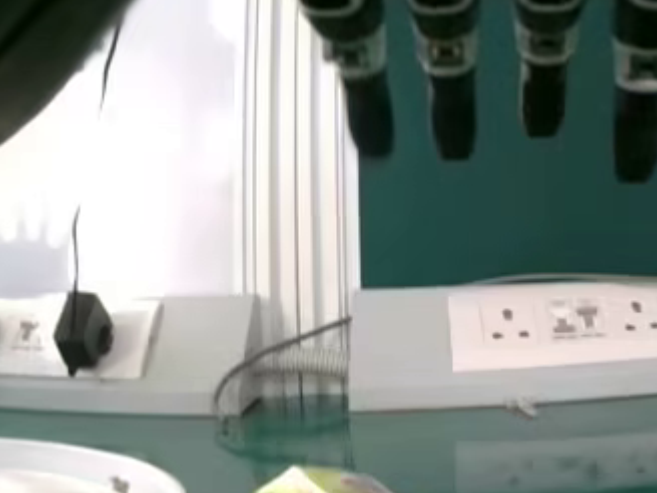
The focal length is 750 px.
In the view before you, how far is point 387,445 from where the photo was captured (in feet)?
1.612

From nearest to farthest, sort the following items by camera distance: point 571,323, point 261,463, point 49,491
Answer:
point 49,491, point 261,463, point 571,323

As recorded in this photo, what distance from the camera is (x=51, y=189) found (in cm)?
74.6

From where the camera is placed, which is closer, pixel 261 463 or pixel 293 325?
pixel 261 463

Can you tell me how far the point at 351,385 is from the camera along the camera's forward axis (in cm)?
60.6

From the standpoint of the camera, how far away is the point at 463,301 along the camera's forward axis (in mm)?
640

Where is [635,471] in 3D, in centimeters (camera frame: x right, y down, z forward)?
(16.4, 12.8, 38.1)

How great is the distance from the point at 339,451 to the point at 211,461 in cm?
8.1

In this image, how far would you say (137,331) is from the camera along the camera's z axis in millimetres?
665

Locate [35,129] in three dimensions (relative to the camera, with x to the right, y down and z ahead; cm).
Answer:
(-30.7, -11.4, 75.5)

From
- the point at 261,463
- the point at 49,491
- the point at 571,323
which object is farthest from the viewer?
the point at 571,323

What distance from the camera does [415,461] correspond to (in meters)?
0.444

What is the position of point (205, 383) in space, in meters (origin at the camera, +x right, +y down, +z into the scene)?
(-0.104, 0.114, 0.627)

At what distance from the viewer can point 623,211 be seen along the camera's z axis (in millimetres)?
667

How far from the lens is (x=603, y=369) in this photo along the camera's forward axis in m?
0.567

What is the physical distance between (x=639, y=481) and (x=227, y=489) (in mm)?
220

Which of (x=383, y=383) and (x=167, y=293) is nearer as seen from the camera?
(x=383, y=383)

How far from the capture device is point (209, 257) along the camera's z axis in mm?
720

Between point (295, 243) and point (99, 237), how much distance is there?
0.197 m

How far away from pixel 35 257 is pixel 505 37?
0.514m

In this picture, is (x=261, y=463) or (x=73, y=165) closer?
(x=261, y=463)

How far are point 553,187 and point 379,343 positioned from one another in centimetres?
22.1

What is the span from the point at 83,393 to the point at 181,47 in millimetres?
345
